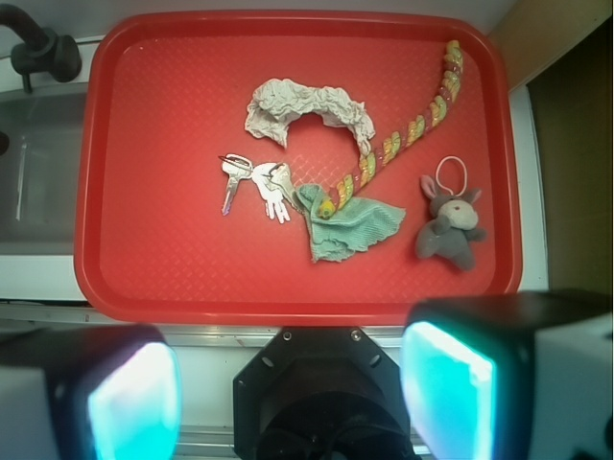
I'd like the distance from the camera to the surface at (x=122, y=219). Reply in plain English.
Around 29.7 centimeters.
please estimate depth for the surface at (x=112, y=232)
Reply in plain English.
Its depth is about 29.5 centimeters.
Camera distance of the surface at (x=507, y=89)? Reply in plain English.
That's 30.0 centimeters.
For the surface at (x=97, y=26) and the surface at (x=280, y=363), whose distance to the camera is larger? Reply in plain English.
Farther: the surface at (x=97, y=26)
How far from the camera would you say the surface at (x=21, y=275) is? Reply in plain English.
That's 29.6 centimeters.
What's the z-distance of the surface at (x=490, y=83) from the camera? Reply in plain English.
30.7 centimeters or so.
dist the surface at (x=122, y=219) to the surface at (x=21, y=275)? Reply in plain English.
Approximately 12.2 centimeters.
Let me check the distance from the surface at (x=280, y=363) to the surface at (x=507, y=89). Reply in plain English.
Estimated: 34.4 centimeters.
